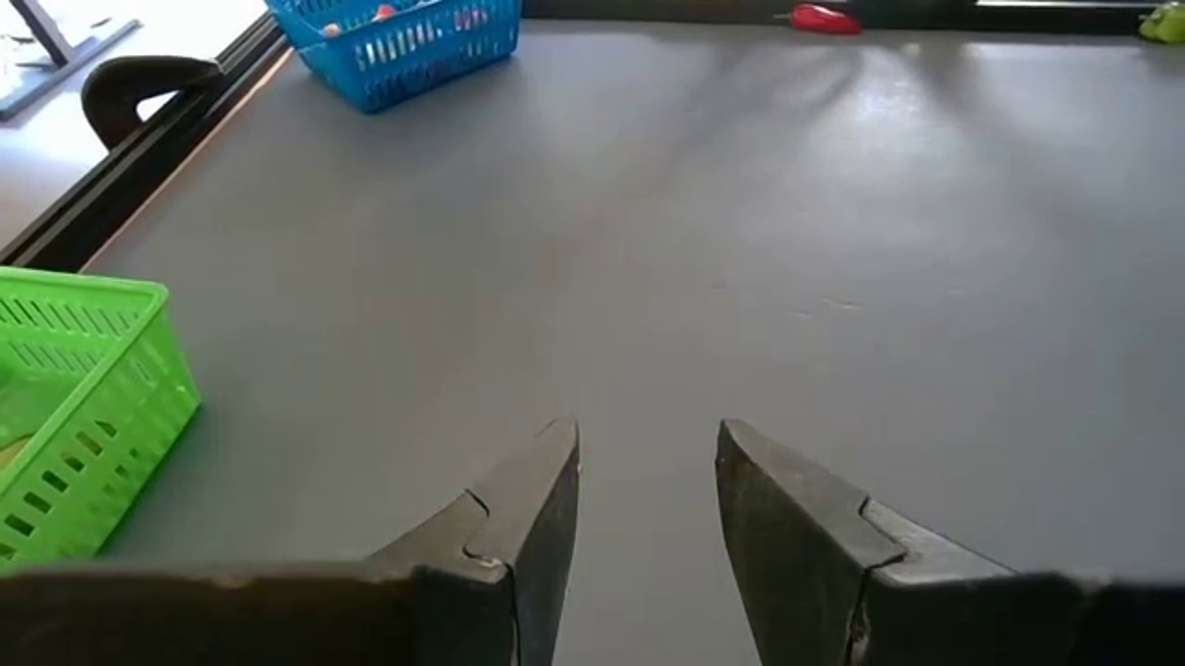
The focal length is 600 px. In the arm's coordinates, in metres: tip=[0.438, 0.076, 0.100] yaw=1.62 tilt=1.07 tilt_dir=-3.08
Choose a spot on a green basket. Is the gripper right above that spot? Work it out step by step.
Green basket: at (100, 398)
Going straight down, the gripper lands at: (644, 621)
Gap right in the picture ~ -0.174 m
Gap up in the picture ~ 0.055 m
Picture right, in the arm's axes = (cos(yaw), sin(yaw)) = (cos(1.62), sin(1.62)) = (-0.049, 0.999)
Picture up, in the arm's axes = (-sin(yaw), cos(yaw)) = (-0.999, -0.049)
Move = gap right * picture right + gap up * picture up = -0.174 * (-0.049, 0.999) + 0.055 * (-0.999, -0.049) = (-0.046, -0.177) m
Target = tip + move = (0.438, 0.076) + (-0.046, -0.177) = (0.392, -0.101) m
Distance to move = sqrt((-0.046)**2 + (-0.177)**2) = 0.183 m
Lined up (within 0.02 m)? 0.183 >= 0.02, so no
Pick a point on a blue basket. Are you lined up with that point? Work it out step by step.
Blue basket: at (393, 56)
Going straight down, the gripper lands at: (644, 621)
Gap right in the picture ~ -0.140 m
Gap up in the picture ~ 0.323 m
Picture right, in the arm's axes = (cos(yaw), sin(yaw)) = (cos(1.62), sin(1.62)) = (-0.049, 0.999)
Picture up, in the arm's axes = (-sin(yaw), cos(yaw)) = (-0.999, -0.049)
Move = gap right * picture right + gap up * picture up = -0.140 * (-0.049, 0.999) + 0.323 * (-0.999, -0.049) = (-0.316, -0.156) m
Target = tip + move = (0.438, 0.076) + (-0.316, -0.156) = (0.122, -0.080) m
Distance to move = sqrt((-0.316)**2 + (-0.156)**2) = 0.352 m
Lined up (within 0.02 m)? 0.352 >= 0.02, so no
